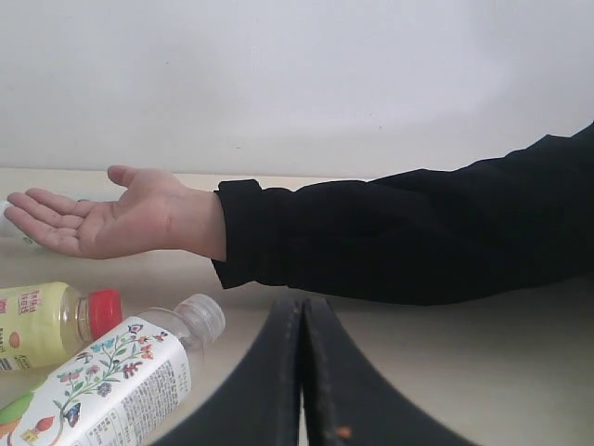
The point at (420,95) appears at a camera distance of 630 mm.
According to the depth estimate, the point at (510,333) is 405 mm from the camera.
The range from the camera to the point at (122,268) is 481 mm.
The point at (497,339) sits 398 mm from the camera.
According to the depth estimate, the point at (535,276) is 335 mm from the camera.
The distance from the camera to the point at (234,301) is 437 mm.
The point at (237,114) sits 660 mm from the camera.
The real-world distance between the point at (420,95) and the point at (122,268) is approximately 441 mm.
